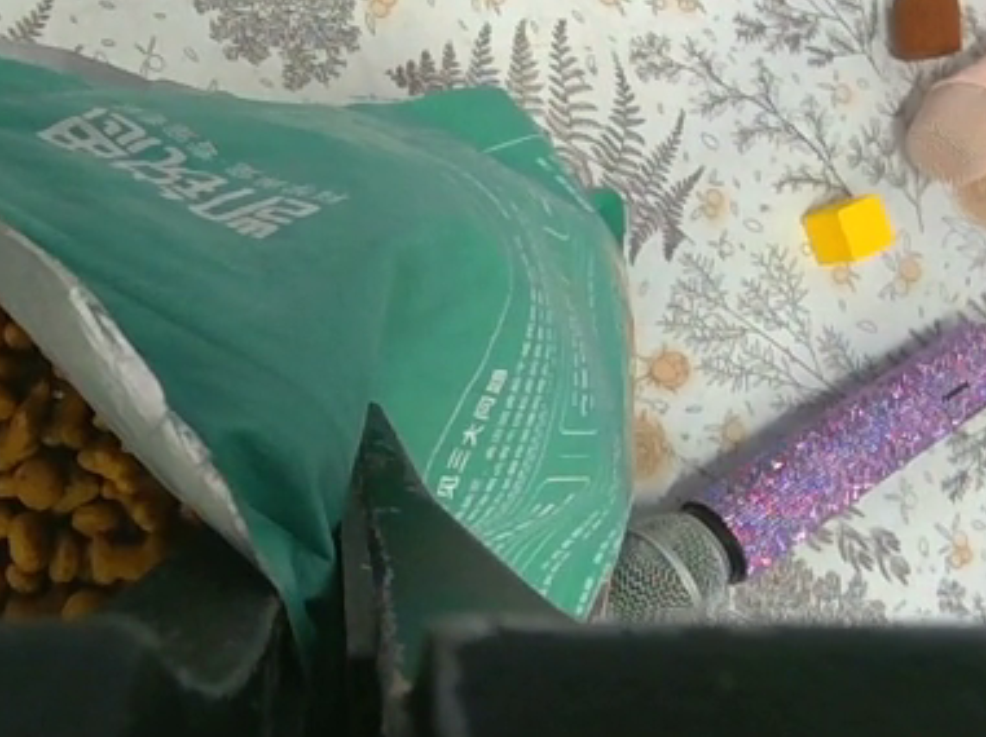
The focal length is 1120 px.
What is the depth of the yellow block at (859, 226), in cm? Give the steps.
Real span ≈ 3.6 cm
Endpoints: (810, 243), (888, 217)
Span in the image = √((888 - 810)² + (243 - 217)²) = 82 px
Depth = focal length · real span / span in the image = 1120 · 3.6 / 82 = 49.2 cm
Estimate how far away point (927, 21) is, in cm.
54.5
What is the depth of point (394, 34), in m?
0.484
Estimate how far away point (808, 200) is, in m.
0.542
